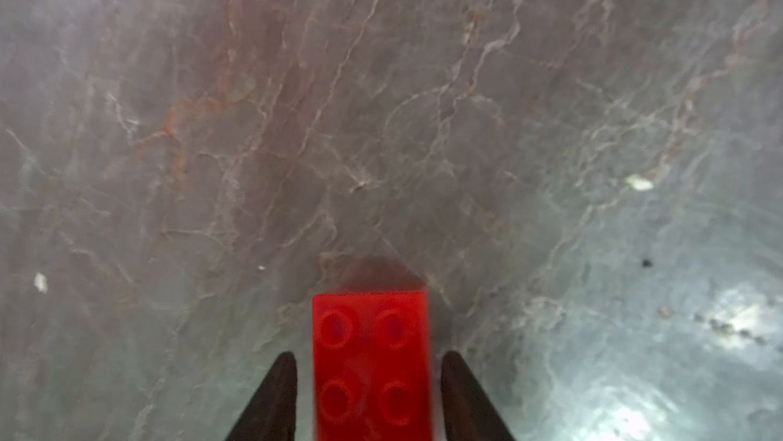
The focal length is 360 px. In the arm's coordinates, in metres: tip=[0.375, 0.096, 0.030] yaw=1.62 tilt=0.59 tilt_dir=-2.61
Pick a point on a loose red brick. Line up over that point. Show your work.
Loose red brick: pixel (372, 390)
Going straight down, the gripper lands at: (371, 375)
Gap right in the image ≈ 0.002 m
Gap up in the image ≈ -0.002 m
Image right, in the arm's axes = (cos(yaw), sin(yaw)) = (cos(1.62), sin(1.62)) = (-0.049, 0.999)
Image up, in the arm's axes = (-sin(yaw), cos(yaw)) = (-0.999, -0.049)
Move = gap right * image right + gap up * image up = 0.002 * (-0.049, 0.999) + (-0.002) * (-0.999, -0.049) = (0.002, 0.002) m
New position = tip + move = (0.375, 0.096) + (0.002, 0.002) = (0.377, 0.098) m
Length of the move = sqrt(0.002^2 + 0.002^2) = 0.003 m
Lined up before the move (within 0.02 m)? 0.003 < 0.02, so yes
